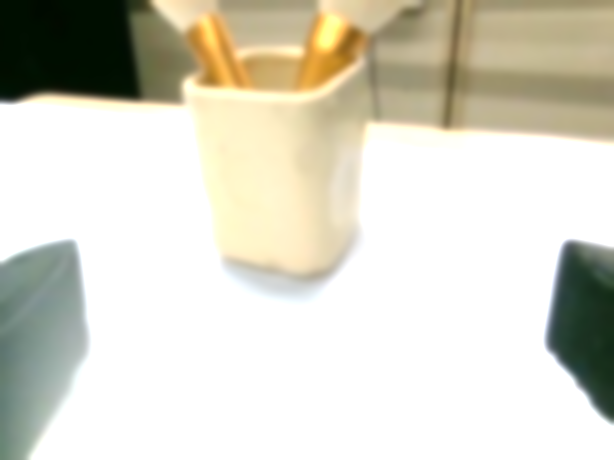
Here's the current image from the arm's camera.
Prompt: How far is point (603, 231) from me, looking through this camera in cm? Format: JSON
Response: {"value_cm": 31.9}

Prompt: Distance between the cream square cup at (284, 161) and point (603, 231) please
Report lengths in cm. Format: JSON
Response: {"value_cm": 20.8}

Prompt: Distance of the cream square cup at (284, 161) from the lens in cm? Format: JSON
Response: {"value_cm": 24.4}

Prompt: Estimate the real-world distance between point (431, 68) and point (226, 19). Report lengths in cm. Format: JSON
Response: {"value_cm": 63.5}

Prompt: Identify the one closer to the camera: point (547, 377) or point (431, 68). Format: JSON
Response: {"value": "point (547, 377)"}

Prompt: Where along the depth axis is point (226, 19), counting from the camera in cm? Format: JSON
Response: {"value_cm": 153.7}

